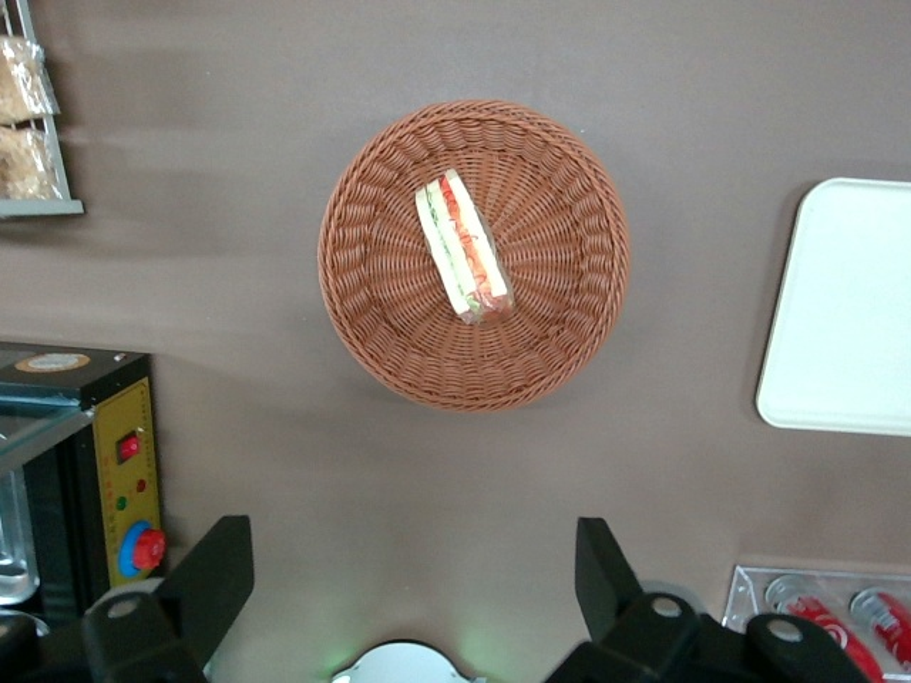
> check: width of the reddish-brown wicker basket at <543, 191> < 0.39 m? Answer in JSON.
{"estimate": true}
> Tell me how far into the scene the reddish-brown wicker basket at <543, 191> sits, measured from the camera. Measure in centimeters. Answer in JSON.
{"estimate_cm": 54}
